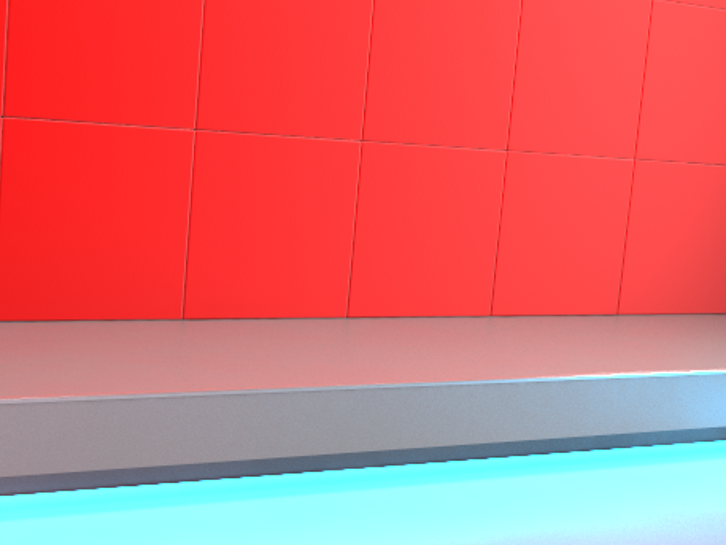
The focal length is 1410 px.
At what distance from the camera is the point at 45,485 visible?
2972 mm

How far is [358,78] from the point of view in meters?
3.88

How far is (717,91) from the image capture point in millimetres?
4561

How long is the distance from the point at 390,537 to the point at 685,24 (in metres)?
2.29

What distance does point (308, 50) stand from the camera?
12.4 feet

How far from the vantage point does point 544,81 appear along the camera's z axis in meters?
4.20

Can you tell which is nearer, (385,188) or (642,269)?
(385,188)

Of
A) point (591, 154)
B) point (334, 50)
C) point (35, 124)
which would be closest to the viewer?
point (35, 124)

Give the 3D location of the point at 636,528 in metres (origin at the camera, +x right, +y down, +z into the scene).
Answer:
(0.60, 0.56, 3.05)

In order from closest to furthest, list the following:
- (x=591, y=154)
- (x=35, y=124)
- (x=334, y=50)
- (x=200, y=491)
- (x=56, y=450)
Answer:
1. (x=56, y=450)
2. (x=200, y=491)
3. (x=35, y=124)
4. (x=334, y=50)
5. (x=591, y=154)

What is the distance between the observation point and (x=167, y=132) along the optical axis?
3628 mm

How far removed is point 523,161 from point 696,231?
2.50 ft

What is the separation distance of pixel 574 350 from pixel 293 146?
0.94 meters

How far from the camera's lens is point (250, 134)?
3747mm

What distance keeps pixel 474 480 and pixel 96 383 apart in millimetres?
957

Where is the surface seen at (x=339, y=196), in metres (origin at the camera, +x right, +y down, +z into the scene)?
(-0.07, -0.21, 3.91)

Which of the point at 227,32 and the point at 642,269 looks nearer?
the point at 227,32

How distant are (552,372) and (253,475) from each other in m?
0.78

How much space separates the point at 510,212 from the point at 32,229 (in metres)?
1.45

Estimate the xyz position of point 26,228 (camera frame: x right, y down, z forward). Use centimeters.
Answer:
(-82, -11, 348)

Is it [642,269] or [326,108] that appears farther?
[642,269]

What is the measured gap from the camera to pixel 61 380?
9.51 feet

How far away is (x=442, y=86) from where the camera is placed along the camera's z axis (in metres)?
4.02
